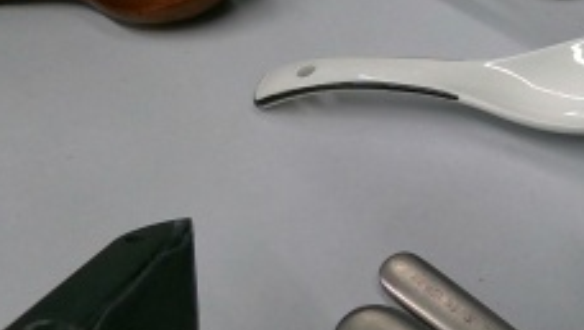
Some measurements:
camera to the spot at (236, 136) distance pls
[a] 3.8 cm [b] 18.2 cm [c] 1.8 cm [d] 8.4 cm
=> [b]
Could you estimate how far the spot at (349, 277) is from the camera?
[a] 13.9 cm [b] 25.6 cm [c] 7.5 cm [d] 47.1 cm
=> [a]
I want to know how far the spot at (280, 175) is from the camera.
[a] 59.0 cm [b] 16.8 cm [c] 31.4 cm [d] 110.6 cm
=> [b]
